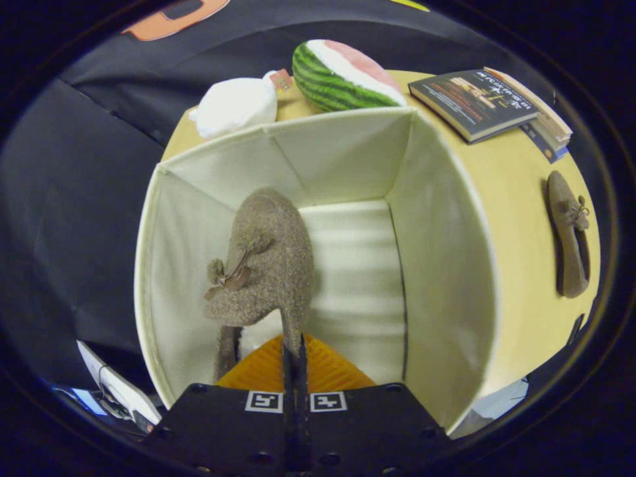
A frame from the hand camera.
The depth of the fuzzy shoe located at <269, 258> is 13.3 cm.
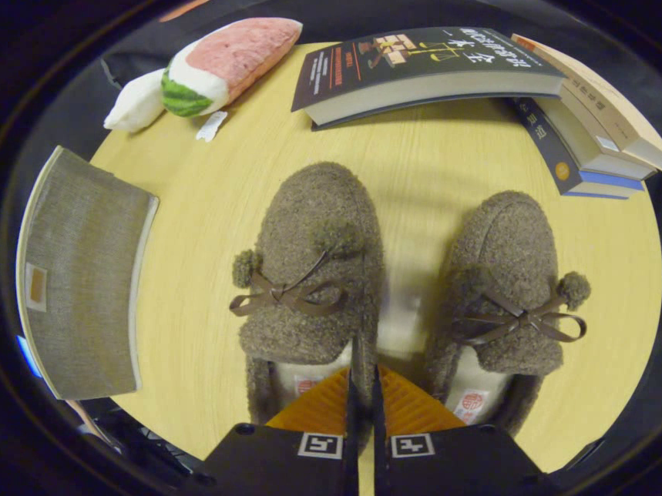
The depth of the spot at pixel <341, 104> is 19.4 cm.
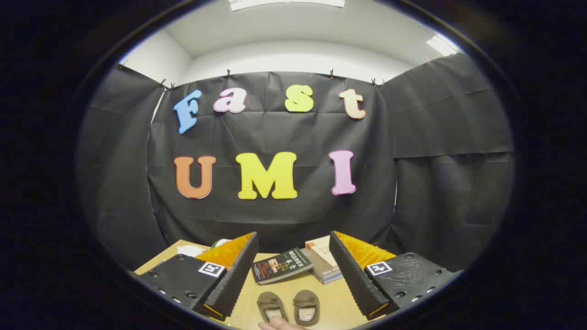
The depth of the dark-covered paperback book located at <282, 264> is 50.6 cm.
